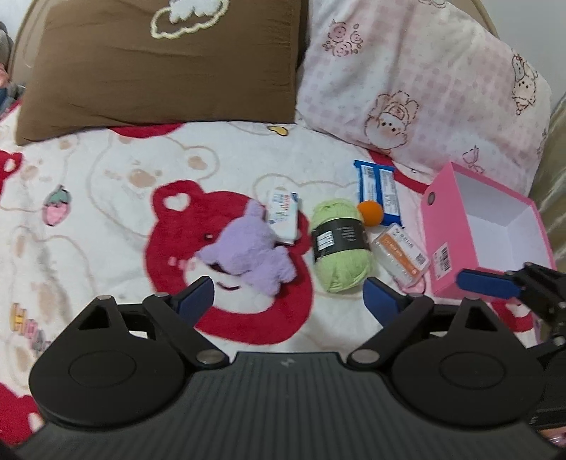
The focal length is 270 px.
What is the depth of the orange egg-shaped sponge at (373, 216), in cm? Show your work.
Real size ≈ 4.0 cm
Edge pixels: (366, 200), (377, 225)
Apparent size = √((377 - 366)² + (225 - 200)²) = 27 px
Distance from the camera = focal length · real size / apparent size = 270 · 4.0 / 27 = 40.0 cm
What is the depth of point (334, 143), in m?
0.492
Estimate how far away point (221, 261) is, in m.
0.300
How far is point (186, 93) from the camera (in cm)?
40.2
